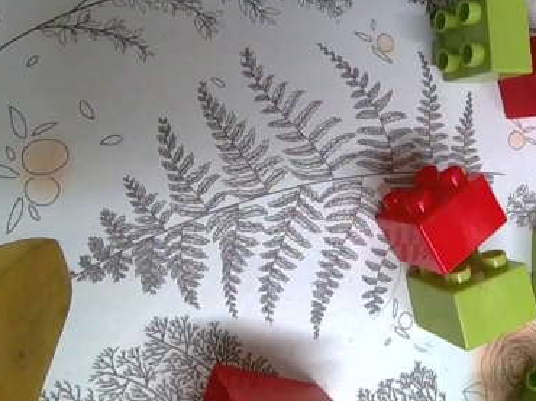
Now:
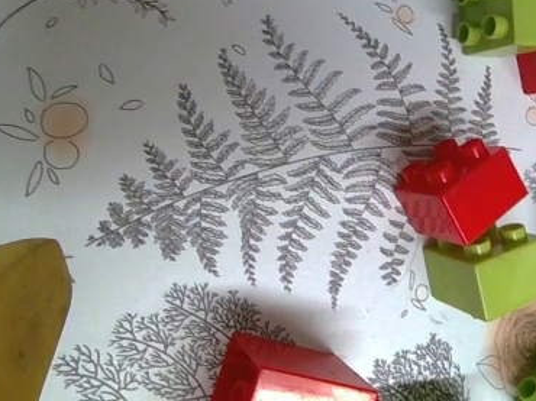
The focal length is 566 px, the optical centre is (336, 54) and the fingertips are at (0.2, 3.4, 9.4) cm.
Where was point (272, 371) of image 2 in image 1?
out of view
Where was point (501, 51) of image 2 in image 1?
[482, 77]
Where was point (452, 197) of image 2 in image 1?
[430, 226]
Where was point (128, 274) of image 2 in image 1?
[109, 308]
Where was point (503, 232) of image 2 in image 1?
[484, 259]
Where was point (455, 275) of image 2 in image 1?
[437, 304]
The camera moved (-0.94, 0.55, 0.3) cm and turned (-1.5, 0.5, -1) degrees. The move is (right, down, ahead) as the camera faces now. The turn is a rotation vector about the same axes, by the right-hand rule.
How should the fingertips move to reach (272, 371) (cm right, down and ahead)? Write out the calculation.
In image 1: out of view, so can't triangulate
Depth by eye ≈ 15.2 cm
Right of the camera = (x − centre x) × depth / focal length = (272 − 336) × 15.2 / 566 = -1.7 cm
Down from the camera = (y − centre y) × depth / focal length = (371 − 54) × 15.2 / 566 = 8.5 cm
From the fingertips = (right, down, depth) − fingertips = (-1.7, 8.5, 15.2) − (0.2, 3.4, 9.4) = (-1.9, 5.1, 5.8) cm
Between the fingers? no
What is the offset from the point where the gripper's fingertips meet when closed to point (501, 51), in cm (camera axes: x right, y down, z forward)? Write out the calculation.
In image 1: (482, 77)
Lens distortion: small
Without the rotation = (482, 77) rotated by (1.5, -0.5, 1) degrees = (476, 65)
Disparity in x = 476 − 501 = -25 px
Pixels from centre = 476 − 336 = 140 px
Depth = (focal length × move right − pixels from centre × move ahead) / disparity = (566 × (-0.94) − 140 × 0.3) / (-25) = (-532.04 − 42) / (-25) = -574.04 / (-25) = 23.0 cm
Right of the camera = (x − centre x) × depth / focal length = (501 − 336) × 23.0 / 566 = 6.7 cm
Down from the camera = (y − centre y) × depth / focal length = (51 − 54) × 23.0 / 566 = -0.1 cm
From the fingertips = (right, down, depth) − fingertips = (6.7, -0.1, 23.0) − (0.2, 3.4, 9.4) = (6.5, -3.5, 13.6) cm
Between the fingers? no
